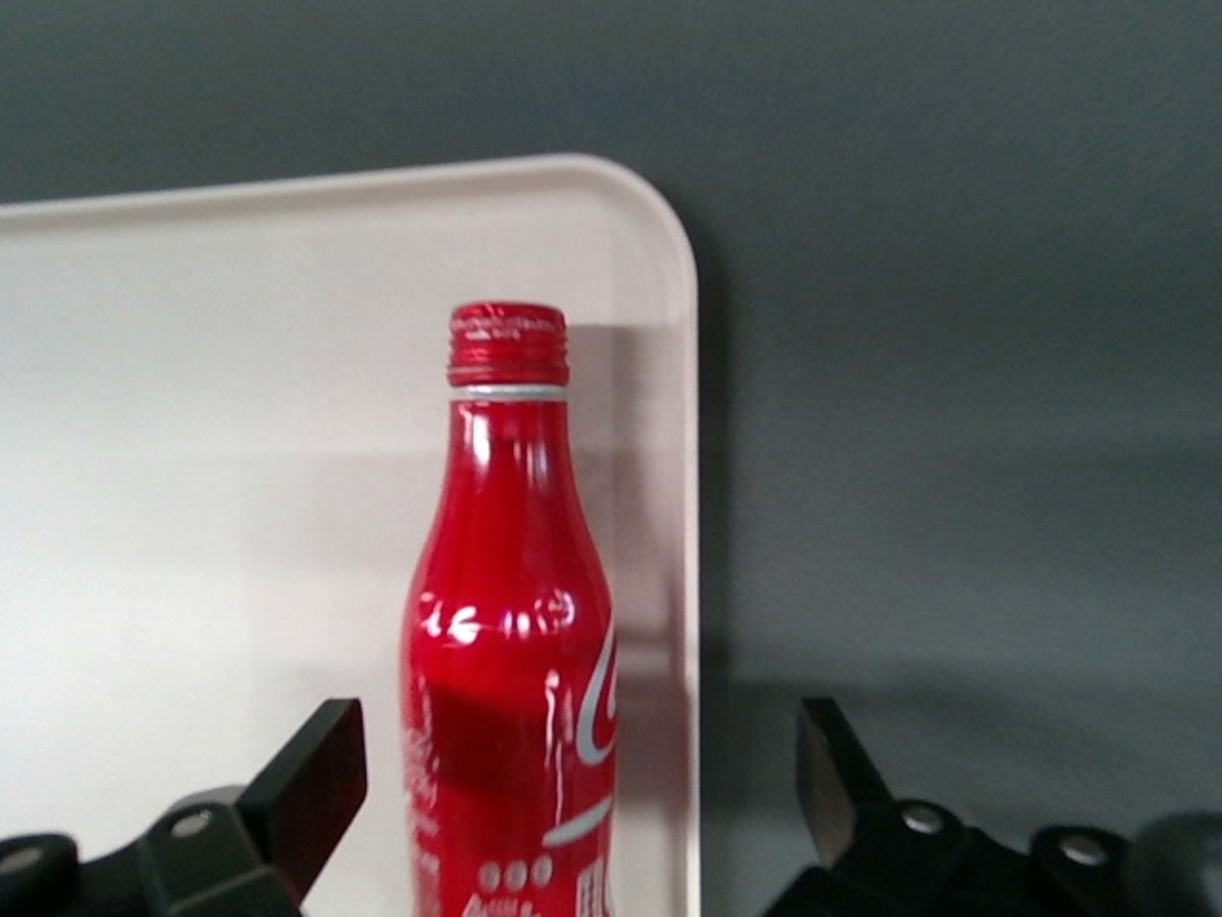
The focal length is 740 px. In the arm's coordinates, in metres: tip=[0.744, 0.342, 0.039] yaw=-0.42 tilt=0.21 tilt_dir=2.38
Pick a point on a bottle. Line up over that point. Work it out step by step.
Bottle: pixel (506, 650)
Spot straight below the gripper: (579, 704)
Offset right in the picture ≈ -0.014 m
Offset up in the picture ≈ 0.014 m
Picture right, in the arm's axes = (cos(yaw), sin(yaw)) = (cos(-0.42), sin(-0.42)) = (0.913, -0.408)
Picture up, in the arm's axes = (-sin(yaw), cos(yaw)) = (0.408, 0.913)
Move = offset right × picture right + offset up × picture up = -0.014 × (0.913, -0.408) + 0.014 × (0.408, 0.913) = (-0.007, 0.018) m
Goal = tip + move = (0.744, 0.342) + (-0.007, 0.018) = (0.737, 0.360) m
Length of the move = √((-0.007)² + 0.018²) = 0.019 m
Lined up already (within 0.02 m)? 0.019 < 0.02, so yes
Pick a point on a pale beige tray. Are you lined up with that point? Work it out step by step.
Pale beige tray: pixel (222, 354)
Spot straight below the gripper: (579, 704)
Offset right in the picture ≈ -0.125 m
Offset up in the picture ≈ 0.083 m
Picture right, in the arm's axes = (cos(yaw), sin(yaw)) = (cos(-0.42), sin(-0.42)) = (0.913, -0.408)
Picture up, in the arm's axes = (-sin(yaw), cos(yaw)) = (0.408, 0.913)
Move = offset right × picture right + offset up × picture up = -0.125 × (0.913, -0.408) + 0.083 × (0.408, 0.913) = (-0.080, 0.127) m
Goal = tip + move = (0.744, 0.342) + (-0.080, 0.127) = (0.664, 0.469) m
Length of the move = √((-0.080)² + 0.127²) = 0.150 m
Lined up (within 0.02 m)? 0.150 ≥ 0.02, so no
